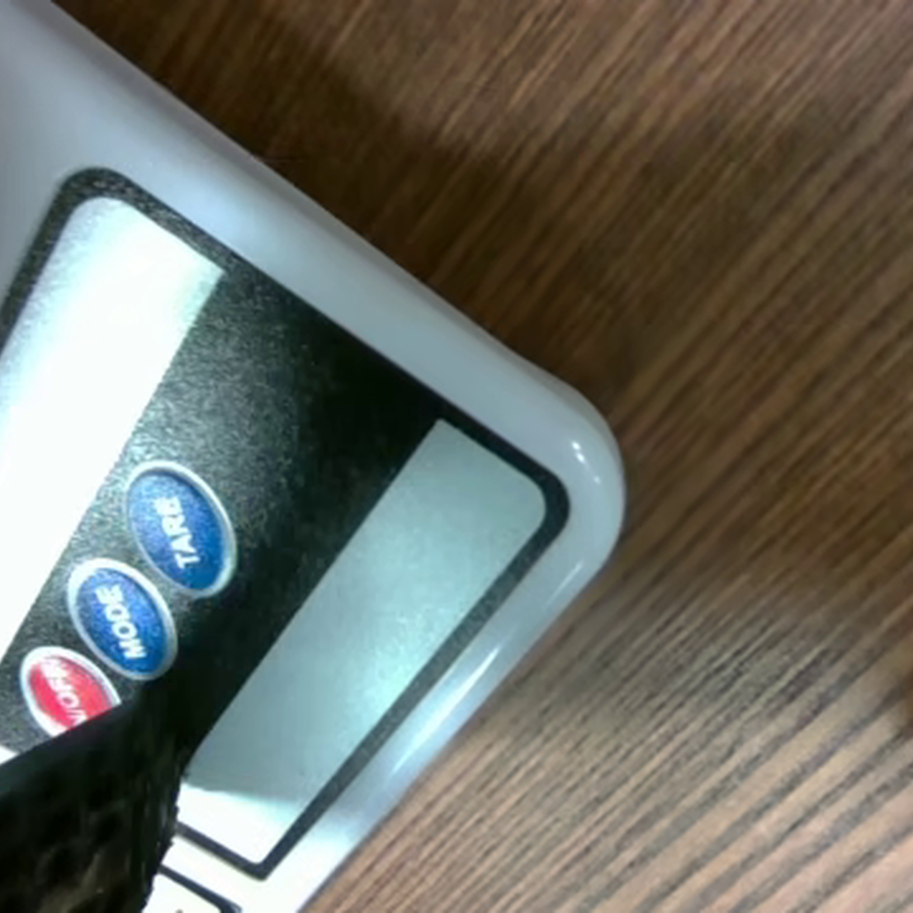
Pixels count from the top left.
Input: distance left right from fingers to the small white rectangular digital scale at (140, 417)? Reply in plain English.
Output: My estimate is 42 millimeters to the left.
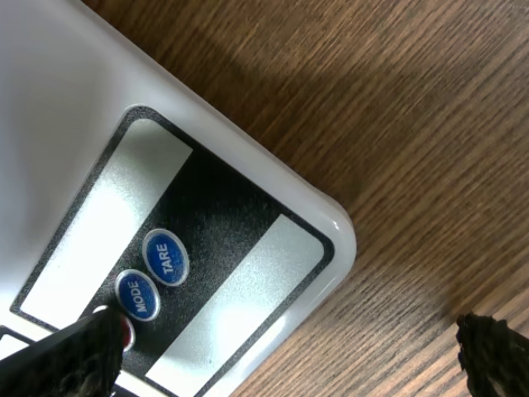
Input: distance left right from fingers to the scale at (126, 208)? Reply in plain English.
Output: My estimate is 39 millimeters to the left.
